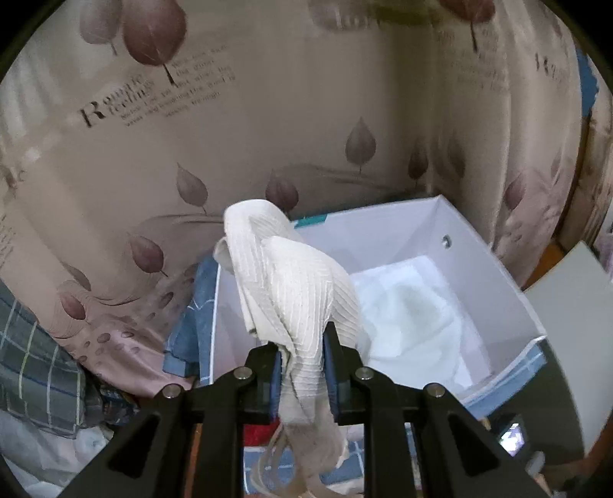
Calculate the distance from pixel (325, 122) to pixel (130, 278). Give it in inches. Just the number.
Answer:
17.4
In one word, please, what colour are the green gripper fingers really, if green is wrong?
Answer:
Black
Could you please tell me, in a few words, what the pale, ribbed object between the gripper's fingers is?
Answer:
A piece of cream fabric
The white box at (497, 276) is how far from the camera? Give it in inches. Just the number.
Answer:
7.7
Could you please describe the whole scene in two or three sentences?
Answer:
A black gripper is holding a piece of ribbed, cream-coloured fabric at the edge of an open white box, which has more white fabric inside. Behind the box hangs a shiny beige cloth printed with leaves and lettering. Blue and checked fabrics lie around the box.
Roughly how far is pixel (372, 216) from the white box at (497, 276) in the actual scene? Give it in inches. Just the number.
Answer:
6.8
